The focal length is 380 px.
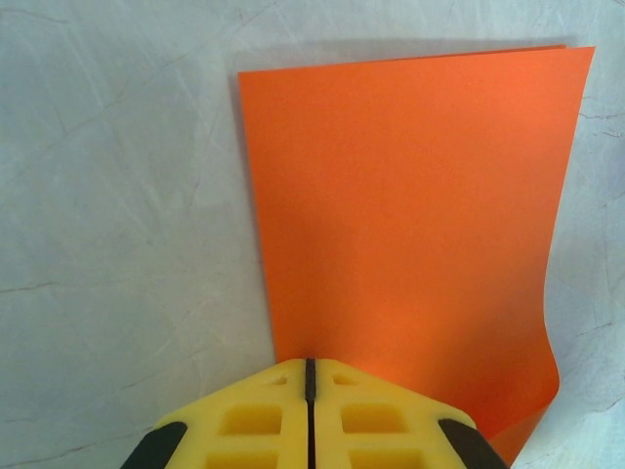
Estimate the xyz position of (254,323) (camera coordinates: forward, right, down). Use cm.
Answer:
(8.4, -1.2, 1.9)

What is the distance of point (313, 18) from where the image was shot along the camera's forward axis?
7.2 cm

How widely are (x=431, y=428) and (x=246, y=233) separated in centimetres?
4.8

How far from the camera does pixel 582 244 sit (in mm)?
132

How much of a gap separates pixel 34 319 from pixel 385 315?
7.6 centimetres

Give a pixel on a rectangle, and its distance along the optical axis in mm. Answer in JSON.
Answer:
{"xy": [409, 215], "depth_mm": 94}

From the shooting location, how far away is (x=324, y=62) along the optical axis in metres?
0.075

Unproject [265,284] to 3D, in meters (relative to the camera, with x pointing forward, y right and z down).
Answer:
(0.082, -0.009, 0.011)

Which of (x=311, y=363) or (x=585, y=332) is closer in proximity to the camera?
(x=311, y=363)

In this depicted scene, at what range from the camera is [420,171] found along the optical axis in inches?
3.57

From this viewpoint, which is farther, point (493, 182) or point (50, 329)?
point (493, 182)

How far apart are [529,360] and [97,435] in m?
0.137

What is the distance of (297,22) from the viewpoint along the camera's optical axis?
0.070 m

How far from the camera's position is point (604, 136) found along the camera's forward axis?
0.121 meters

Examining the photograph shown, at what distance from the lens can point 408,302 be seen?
0.337 ft

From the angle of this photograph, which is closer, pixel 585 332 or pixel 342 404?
pixel 342 404

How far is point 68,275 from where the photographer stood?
65 mm
